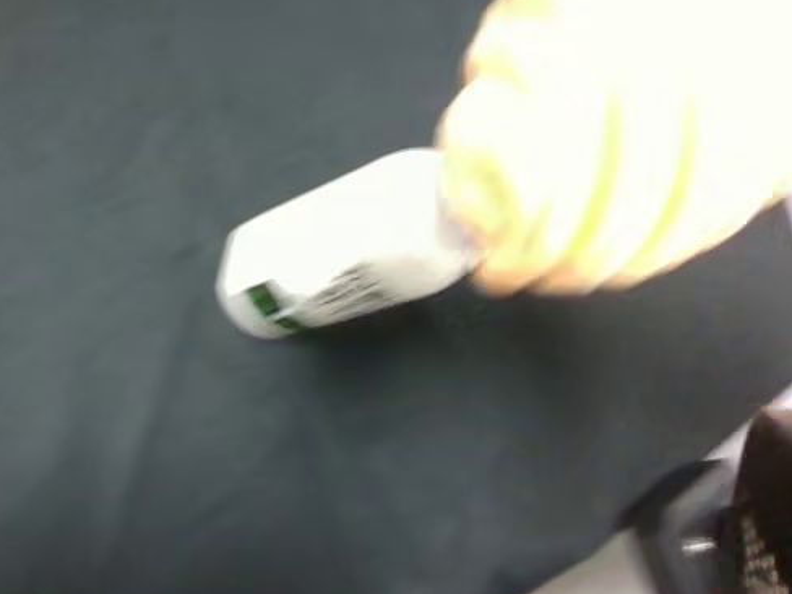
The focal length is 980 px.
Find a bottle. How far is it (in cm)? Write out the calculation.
Location: (344, 252)
Endpoints: (313, 190), (362, 316)
Span in the image = sqrt((362 - 313)^2 + (316 - 190)^2) = 135 px
Real span: about 5.0 cm
Distance from the camera = focal length * real span / span in the image = 980 * 5.0 / 135 = 36.3 cm
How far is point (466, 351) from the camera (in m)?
0.54
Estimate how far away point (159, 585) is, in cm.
39.9
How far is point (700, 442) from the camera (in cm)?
66.0
